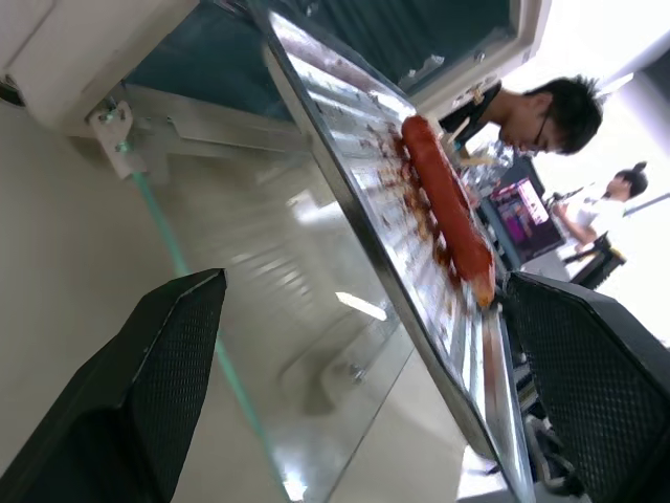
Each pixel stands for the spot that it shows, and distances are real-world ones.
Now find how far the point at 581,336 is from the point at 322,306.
19.2 centimeters.
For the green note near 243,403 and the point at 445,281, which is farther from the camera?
Can't see any green note.
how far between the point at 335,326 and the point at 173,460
19.1 centimeters.
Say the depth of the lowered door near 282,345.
21.5 centimeters.
